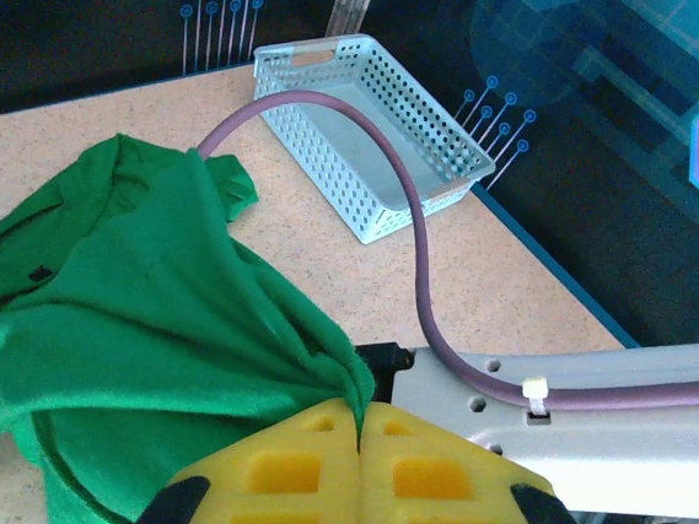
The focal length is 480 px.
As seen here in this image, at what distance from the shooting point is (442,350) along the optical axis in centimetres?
20.0

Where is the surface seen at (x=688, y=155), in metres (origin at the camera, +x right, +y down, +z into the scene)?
(0.379, -0.119, 0.524)

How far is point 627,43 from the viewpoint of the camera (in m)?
0.523

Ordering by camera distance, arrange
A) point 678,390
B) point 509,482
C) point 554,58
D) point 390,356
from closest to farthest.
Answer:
point 509,482, point 678,390, point 390,356, point 554,58

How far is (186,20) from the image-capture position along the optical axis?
0.613 metres

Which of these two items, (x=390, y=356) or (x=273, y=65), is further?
(x=273, y=65)

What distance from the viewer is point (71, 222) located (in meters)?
0.457

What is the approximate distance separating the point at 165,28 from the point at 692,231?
2.266 feet

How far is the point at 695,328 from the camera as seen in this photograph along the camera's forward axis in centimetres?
59.4

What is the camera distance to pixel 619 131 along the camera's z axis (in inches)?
22.25

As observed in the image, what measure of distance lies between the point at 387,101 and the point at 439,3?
0.499ft

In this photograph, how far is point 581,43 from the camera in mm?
556

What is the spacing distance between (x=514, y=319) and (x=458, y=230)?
5.62 inches

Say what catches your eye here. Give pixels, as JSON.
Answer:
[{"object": "bunched green t-shirt", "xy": [144, 317]}]

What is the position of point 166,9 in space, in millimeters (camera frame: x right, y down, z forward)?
(-226, -313, 583)

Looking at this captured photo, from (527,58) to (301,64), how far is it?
30.8 centimetres

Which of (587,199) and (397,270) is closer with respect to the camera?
(397,270)

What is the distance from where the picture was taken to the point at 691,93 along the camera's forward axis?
0.499m
